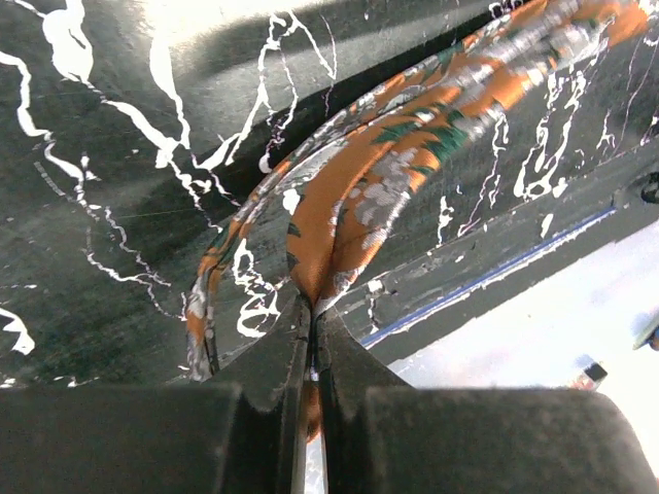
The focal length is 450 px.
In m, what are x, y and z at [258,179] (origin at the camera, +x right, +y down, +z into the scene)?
(-0.032, -0.031, 0.203)

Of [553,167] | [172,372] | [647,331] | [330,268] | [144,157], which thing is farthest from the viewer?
[647,331]

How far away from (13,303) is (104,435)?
0.625ft

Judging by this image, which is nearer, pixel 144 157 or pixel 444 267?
pixel 144 157

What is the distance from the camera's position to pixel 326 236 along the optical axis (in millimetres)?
129

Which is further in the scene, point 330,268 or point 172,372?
point 172,372

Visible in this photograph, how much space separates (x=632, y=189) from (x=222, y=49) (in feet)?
1.30

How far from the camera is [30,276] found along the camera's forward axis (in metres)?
0.18

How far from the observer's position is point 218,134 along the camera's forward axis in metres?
0.18

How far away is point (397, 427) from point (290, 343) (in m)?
0.07

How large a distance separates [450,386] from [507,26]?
1.273 feet

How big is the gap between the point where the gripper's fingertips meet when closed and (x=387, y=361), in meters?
0.25

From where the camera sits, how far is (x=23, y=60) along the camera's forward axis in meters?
0.13

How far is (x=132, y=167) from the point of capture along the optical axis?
17.1 cm

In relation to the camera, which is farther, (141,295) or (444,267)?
(444,267)

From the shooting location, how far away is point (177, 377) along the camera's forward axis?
261 mm

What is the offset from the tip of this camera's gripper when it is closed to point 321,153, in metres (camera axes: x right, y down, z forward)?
(0.002, -0.060, 0.045)

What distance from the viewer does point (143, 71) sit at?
0.498 ft

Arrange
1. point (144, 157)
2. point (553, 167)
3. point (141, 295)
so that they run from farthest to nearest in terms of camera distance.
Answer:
point (553, 167) → point (141, 295) → point (144, 157)

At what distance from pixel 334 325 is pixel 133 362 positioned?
171 millimetres

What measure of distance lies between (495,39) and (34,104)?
7.48 inches

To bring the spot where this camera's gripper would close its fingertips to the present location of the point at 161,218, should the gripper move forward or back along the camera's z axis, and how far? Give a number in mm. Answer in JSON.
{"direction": "forward", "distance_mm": 42}

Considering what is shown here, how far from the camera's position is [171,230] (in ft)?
0.65

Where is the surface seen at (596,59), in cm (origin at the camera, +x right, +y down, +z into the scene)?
(15.7, -11.0, 26.3)

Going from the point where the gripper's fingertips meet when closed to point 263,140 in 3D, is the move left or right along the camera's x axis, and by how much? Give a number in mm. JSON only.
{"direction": "left", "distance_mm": 23}

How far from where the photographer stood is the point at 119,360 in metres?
0.23

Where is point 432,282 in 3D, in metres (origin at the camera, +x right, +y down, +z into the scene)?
(0.077, 0.027, 0.336)
